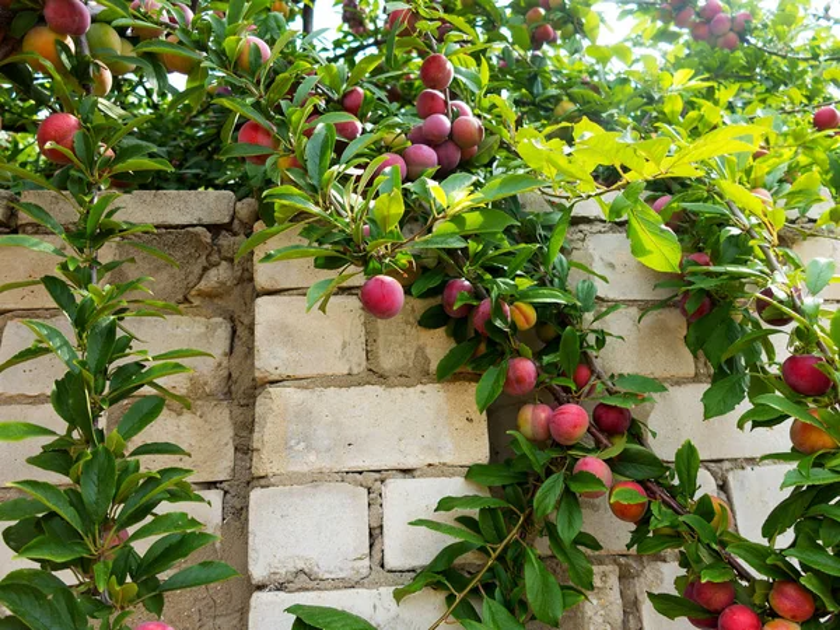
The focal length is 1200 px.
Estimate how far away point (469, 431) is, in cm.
128.4
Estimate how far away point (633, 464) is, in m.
1.23
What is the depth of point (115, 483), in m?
1.08
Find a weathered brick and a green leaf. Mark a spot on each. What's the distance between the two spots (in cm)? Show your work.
Weathered brick: pixel (368, 429), depth ≈ 127.1 cm
Green leaf: pixel (199, 576), depth ≈ 108.9 cm
Gap across the image ≈ 18.6 cm
Depth gap = 127.1 − 108.9 = 18.2 cm
Straight-line distance = √(gap across the image² + depth gap²) = √(18.6² + 18.2²) = 26.0 cm
